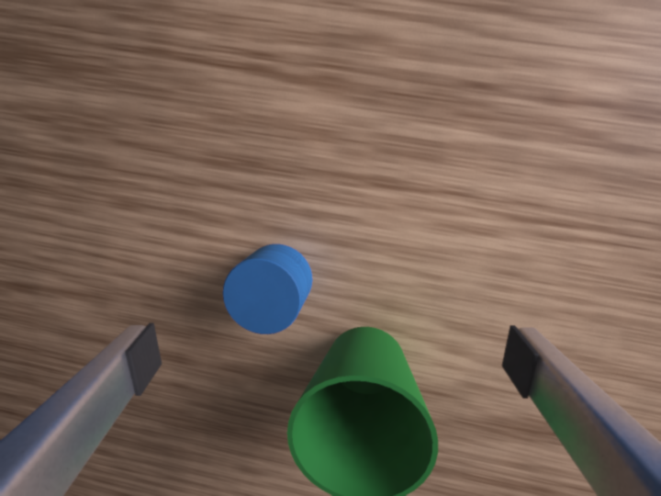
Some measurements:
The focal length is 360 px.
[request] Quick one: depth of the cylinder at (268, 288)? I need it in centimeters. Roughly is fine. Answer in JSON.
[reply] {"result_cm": 23}
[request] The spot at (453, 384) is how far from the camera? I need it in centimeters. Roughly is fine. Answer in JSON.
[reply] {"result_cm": 27}
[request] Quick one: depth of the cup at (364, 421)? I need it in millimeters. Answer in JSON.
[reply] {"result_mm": 257}
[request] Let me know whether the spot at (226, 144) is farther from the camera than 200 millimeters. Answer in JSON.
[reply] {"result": true}
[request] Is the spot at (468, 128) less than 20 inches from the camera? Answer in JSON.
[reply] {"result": true}
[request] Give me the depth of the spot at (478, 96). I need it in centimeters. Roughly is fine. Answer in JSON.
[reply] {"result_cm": 22}
